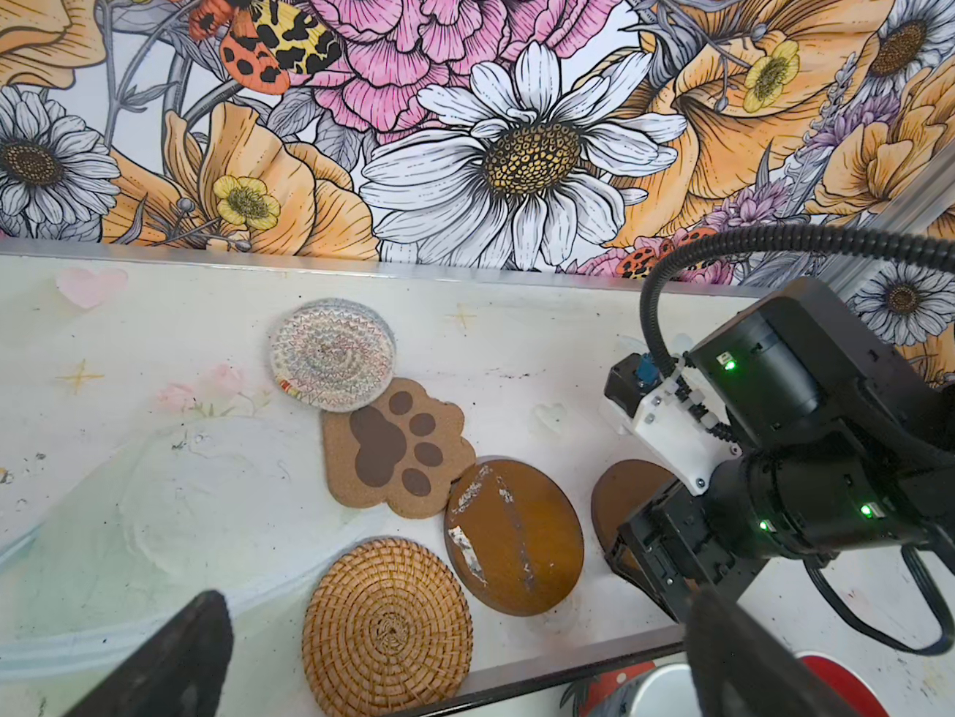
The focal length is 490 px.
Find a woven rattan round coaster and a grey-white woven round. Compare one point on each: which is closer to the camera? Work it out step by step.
Woven rattan round coaster: at (389, 637), depth ≈ 31.5 cm
Grey-white woven round: at (330, 344), depth ≈ 43.8 cm
Depths: 31.5 < 43.8
Closer to the camera: woven rattan round coaster
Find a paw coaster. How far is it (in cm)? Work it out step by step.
Position in the image: (399, 451)
Edges: (325, 455), (468, 443)
Size in pixels = √((468 - 325)² + (455 - 443)²) = 144 px
Actual size ≈ 11.7 cm
Distance from the camera = focal length · actual size / size in pixels = 490 · 11.7 / 144 = 39.8 cm
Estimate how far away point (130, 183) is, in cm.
45.0
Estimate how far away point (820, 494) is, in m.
0.245
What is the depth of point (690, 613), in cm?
10.0
